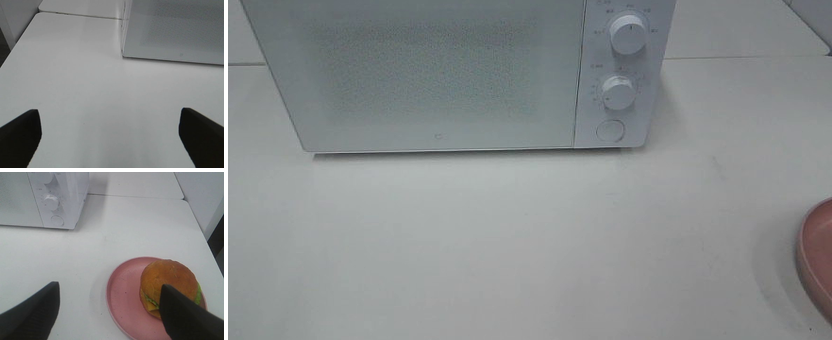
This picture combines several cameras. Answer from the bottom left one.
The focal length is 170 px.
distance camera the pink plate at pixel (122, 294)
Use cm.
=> Roughly 39 centimeters from the viewpoint.
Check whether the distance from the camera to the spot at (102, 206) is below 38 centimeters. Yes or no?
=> No.
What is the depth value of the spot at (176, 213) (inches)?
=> I'd estimate 24 inches.
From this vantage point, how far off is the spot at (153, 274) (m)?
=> Roughly 0.32 meters.
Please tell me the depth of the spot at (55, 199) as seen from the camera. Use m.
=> Approximately 0.44 meters.
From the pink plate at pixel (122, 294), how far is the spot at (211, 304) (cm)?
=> I'd say 19 centimeters.
